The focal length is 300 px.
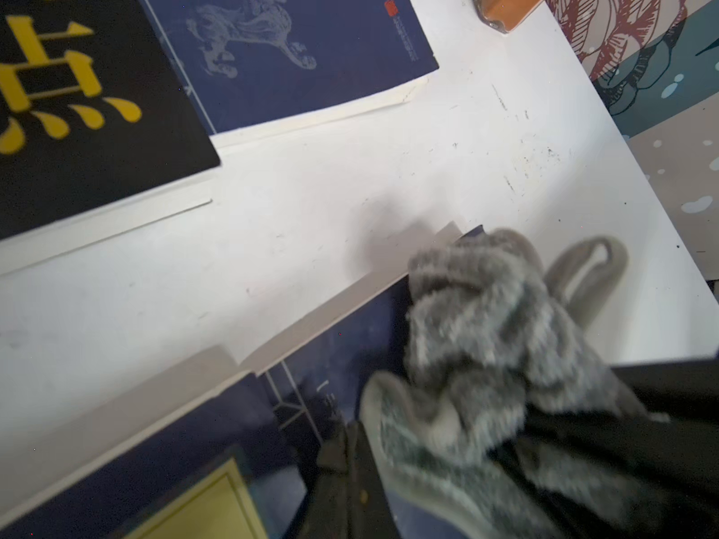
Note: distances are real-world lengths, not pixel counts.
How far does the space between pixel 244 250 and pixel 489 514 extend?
12.2 cm

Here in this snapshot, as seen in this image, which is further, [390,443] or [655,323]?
[655,323]

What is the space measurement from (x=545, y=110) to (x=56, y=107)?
33.2 centimetres

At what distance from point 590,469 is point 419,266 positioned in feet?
0.254

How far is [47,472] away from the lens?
6.8 centimetres

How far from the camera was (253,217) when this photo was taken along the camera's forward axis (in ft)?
0.361

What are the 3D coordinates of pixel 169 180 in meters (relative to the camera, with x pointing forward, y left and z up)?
(0.080, 0.052, 0.023)

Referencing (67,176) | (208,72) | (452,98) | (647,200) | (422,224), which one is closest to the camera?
(67,176)

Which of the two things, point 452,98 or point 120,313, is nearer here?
point 120,313

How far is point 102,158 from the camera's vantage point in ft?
0.242

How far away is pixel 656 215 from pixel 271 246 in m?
0.447

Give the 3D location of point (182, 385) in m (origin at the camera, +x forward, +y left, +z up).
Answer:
(0.086, 0.052, -0.032)

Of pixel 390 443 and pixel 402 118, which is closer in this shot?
pixel 390 443

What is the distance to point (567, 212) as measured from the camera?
0.813 ft

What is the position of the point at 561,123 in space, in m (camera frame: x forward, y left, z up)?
(0.291, -0.187, 0.127)

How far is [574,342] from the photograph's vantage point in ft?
0.304

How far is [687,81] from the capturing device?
378mm

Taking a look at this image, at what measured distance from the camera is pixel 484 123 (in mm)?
218

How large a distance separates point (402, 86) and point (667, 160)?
468 mm

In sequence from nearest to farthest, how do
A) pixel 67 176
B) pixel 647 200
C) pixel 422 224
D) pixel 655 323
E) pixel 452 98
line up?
pixel 67 176 → pixel 422 224 → pixel 452 98 → pixel 655 323 → pixel 647 200

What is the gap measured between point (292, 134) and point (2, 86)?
85 mm

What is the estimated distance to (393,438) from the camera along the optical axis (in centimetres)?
10.7

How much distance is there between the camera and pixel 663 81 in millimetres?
390
